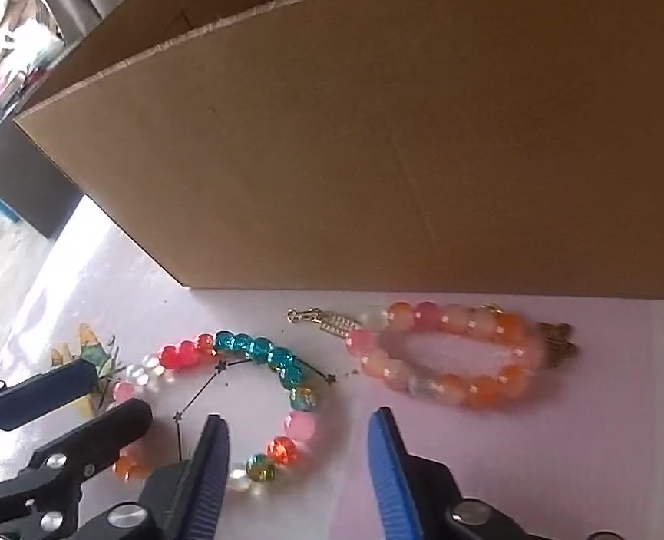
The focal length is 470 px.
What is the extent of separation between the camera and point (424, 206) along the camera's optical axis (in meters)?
0.125

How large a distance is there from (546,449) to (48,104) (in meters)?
0.180

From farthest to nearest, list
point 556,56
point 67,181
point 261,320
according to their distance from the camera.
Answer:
1. point 67,181
2. point 261,320
3. point 556,56

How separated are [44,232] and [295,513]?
5.116 ft

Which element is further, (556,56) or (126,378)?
(126,378)

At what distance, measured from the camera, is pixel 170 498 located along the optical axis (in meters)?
0.081

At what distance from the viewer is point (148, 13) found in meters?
0.188

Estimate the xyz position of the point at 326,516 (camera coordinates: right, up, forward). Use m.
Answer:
(-0.001, -0.076, 0.133)

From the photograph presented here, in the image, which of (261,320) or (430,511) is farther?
(261,320)

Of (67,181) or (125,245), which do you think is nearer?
(125,245)

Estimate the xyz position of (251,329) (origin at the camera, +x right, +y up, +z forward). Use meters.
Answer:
(-0.033, -0.024, 0.189)

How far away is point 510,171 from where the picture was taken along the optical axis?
4.13 inches

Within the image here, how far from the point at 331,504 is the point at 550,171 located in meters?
0.114

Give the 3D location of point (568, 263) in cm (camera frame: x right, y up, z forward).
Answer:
(7.1, 0.3, 12.8)

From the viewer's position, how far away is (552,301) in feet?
0.479

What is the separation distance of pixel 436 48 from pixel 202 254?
12.9 cm

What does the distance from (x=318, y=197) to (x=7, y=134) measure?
1.459 meters

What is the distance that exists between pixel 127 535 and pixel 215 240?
118 mm

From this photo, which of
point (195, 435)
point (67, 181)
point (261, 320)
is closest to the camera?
point (195, 435)

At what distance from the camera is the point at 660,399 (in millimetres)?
114

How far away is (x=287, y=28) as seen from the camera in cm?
8.4

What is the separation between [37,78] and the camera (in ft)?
3.891

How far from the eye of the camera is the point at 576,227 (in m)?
0.114
